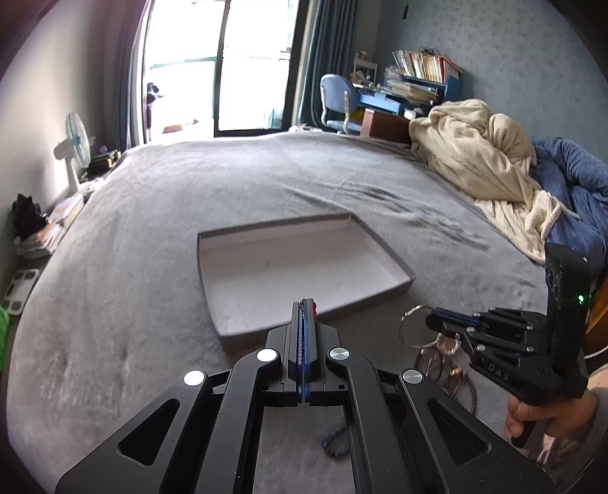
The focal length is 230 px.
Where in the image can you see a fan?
[74,146]

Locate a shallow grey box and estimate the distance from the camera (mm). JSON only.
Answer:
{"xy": [304, 266], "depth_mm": 366}

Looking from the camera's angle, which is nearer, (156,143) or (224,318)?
(224,318)

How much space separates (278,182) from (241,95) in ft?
7.369

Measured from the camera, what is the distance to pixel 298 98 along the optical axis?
6.875ft

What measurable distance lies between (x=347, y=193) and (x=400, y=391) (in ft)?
1.906

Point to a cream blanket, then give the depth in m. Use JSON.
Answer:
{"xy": [479, 167], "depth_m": 0.760}

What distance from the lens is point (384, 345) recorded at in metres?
0.270

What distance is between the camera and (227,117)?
7.339ft

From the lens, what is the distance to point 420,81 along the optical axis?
4.325 feet

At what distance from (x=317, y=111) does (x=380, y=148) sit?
1.311 metres

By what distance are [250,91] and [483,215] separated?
2499 millimetres

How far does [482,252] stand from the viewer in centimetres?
50.6

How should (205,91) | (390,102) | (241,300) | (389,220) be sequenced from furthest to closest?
1. (205,91)
2. (390,102)
3. (389,220)
4. (241,300)

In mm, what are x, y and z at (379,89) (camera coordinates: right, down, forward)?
(540, -1167, 1334)

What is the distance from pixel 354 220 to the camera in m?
0.453

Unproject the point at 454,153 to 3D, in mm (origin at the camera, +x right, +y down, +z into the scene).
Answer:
(699, -454, 859)

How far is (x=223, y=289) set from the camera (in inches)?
11.90

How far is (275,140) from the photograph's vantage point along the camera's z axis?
0.928 m

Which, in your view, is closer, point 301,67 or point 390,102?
point 390,102

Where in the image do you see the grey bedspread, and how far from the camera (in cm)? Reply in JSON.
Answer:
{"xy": [152, 228], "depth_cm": 37.9}
